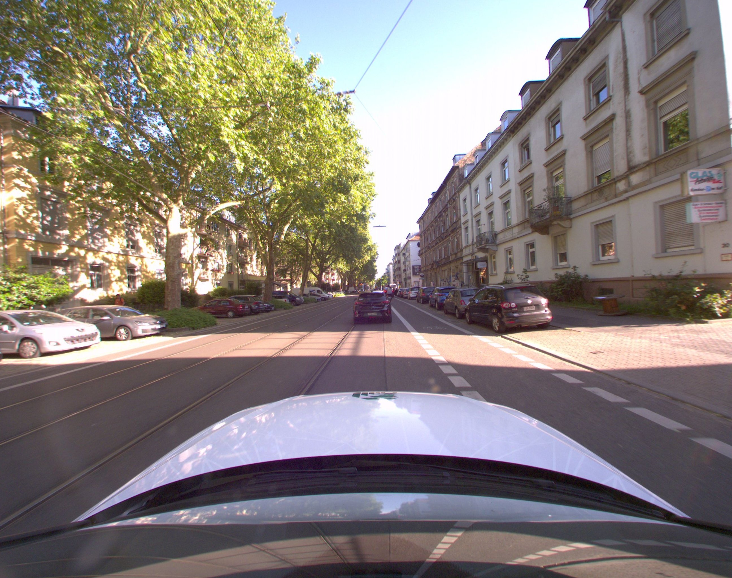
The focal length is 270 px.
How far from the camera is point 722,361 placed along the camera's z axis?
464cm

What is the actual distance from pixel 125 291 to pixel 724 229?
35.5 m

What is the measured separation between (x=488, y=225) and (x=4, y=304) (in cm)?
3131

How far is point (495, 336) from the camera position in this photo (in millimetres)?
8703

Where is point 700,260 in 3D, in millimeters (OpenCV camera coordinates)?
(10435, -826, 8682)

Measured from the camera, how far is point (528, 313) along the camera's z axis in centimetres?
867

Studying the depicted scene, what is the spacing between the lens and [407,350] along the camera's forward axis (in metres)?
6.71

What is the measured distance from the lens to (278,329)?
461 inches

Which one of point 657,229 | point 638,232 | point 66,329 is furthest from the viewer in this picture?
point 638,232

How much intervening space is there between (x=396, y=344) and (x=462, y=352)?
72.0 inches

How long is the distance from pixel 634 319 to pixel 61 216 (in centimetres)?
3182

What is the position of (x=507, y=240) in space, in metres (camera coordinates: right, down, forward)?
(10.49, -3.56, 21.09)

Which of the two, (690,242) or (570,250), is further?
(570,250)

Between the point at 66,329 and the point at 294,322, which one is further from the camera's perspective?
the point at 294,322

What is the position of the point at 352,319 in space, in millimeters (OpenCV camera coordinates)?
(-967, 1621, 14120)

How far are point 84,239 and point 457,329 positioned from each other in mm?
27121

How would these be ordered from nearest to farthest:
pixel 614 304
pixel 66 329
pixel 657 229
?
pixel 66 329
pixel 657 229
pixel 614 304

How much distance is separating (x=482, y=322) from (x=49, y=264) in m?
28.4

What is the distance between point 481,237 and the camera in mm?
23927

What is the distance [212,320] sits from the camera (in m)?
15.6

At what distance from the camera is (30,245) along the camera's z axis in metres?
16.8

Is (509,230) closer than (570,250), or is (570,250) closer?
(570,250)

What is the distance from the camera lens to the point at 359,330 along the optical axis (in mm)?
10168
